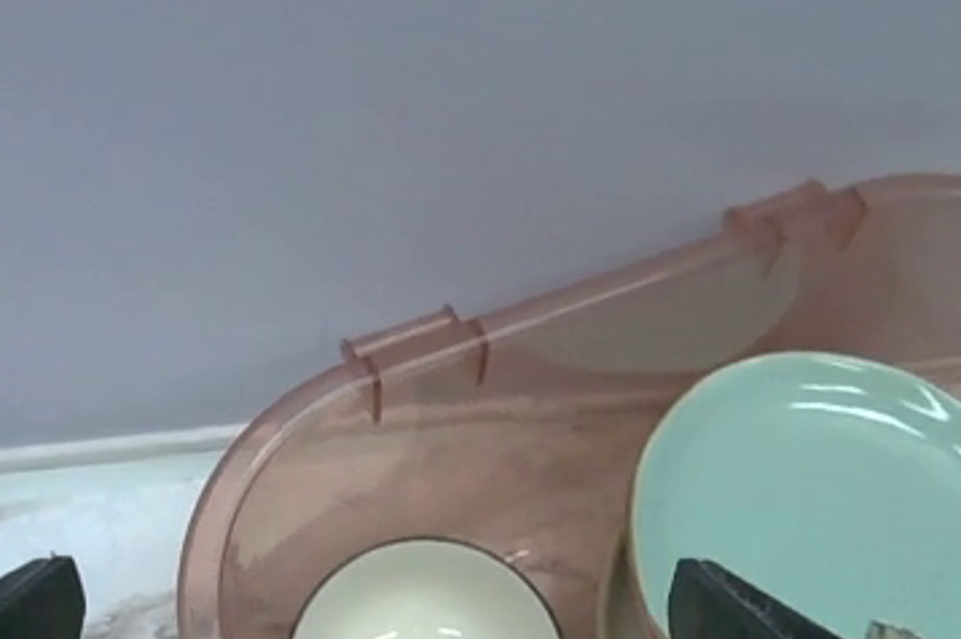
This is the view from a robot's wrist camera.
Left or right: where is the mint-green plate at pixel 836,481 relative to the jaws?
right

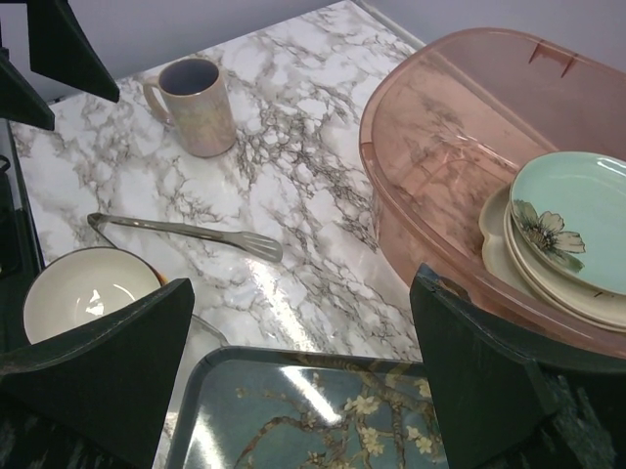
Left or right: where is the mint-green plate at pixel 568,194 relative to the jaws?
right

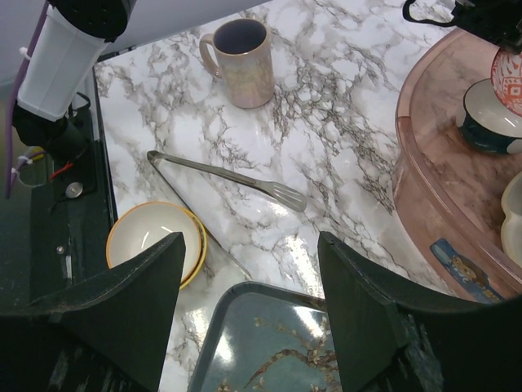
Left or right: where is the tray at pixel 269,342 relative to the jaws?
right

